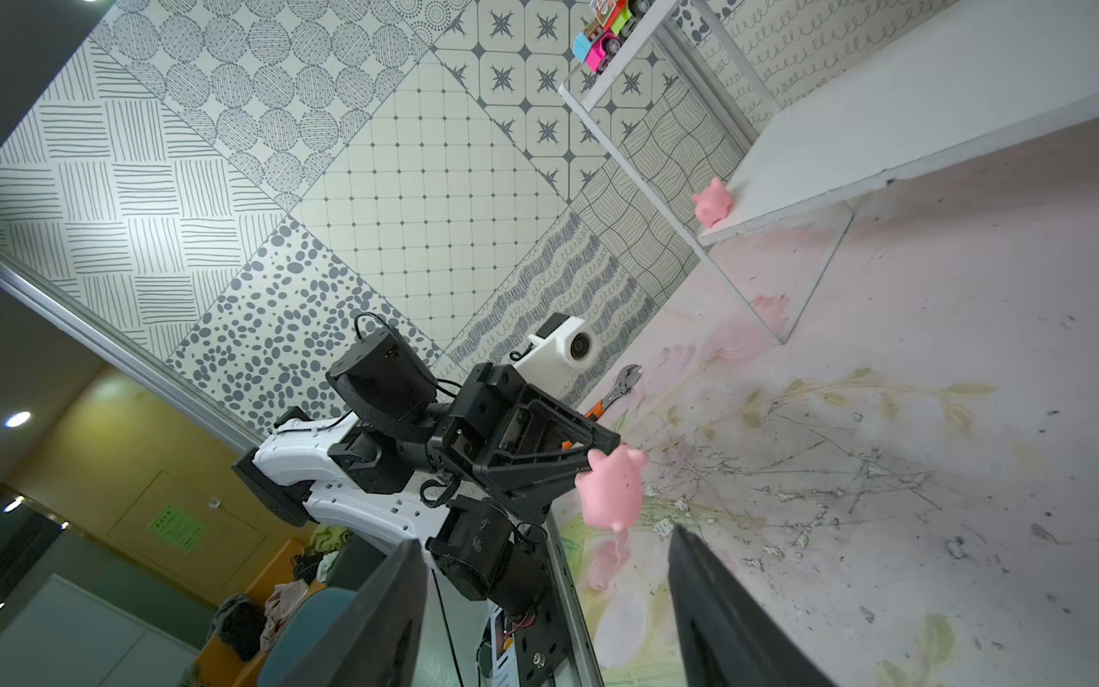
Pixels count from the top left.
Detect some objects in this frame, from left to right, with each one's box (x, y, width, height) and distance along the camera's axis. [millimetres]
white shelf: [580, 0, 99, 112]; 291 mm
white shelf: [698, 0, 401, 245]; 231 mm

